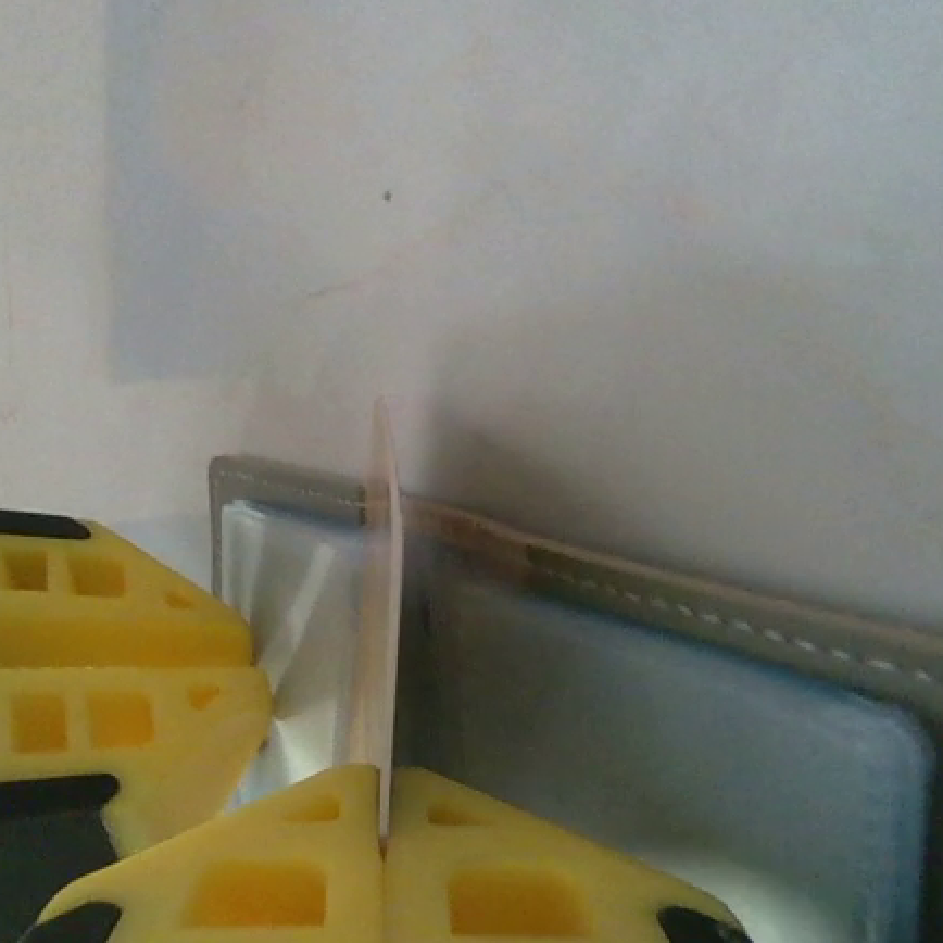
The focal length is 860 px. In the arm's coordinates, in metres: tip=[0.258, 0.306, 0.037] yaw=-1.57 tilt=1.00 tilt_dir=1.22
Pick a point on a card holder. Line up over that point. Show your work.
Card holder: at (498, 596)
Where the gripper would land: (533, 758)
Error right in the picture ≈ -0.008 m
Error up in the picture ≈ 0.019 m
Picture right, in the arm's axes = (cos(yaw), sin(yaw)) = (cos(-1.57), sin(-1.57)) = (0.001, -1.000)
Picture up, in the arm's axes = (-sin(yaw), cos(yaw)) = (1.000, 0.001)
Move = error right × picture right + error up × picture up = -0.008 × (0.001, -1.000) + 0.019 × (1.000, 0.001) = (0.019, 0.008) m
Goal = tip + move = (0.258, 0.306) + (0.019, 0.008) = (0.277, 0.314) m
Length of the move = √(0.019² + 0.008²) = 0.021 m
Lined up before moving (within 0.02 m)? 0.021 ≥ 0.02, so no
